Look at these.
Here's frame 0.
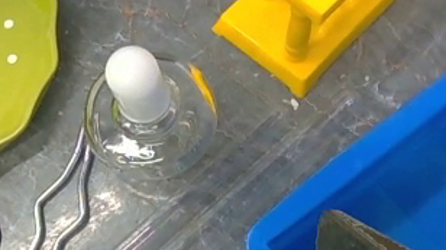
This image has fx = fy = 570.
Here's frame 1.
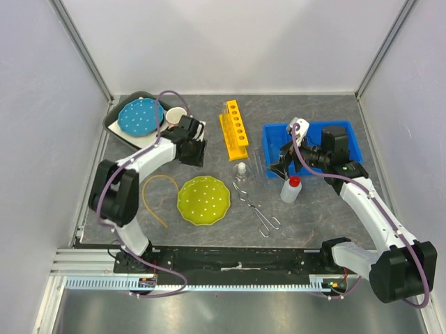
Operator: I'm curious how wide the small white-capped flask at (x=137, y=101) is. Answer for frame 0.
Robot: roughly 0.076 meters
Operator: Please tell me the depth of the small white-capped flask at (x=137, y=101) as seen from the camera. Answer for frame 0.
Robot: roughly 0.285 meters
